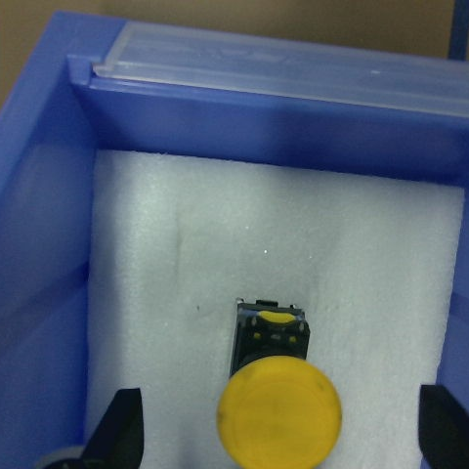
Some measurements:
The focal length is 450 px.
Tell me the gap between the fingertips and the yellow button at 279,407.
2.6 centimetres.

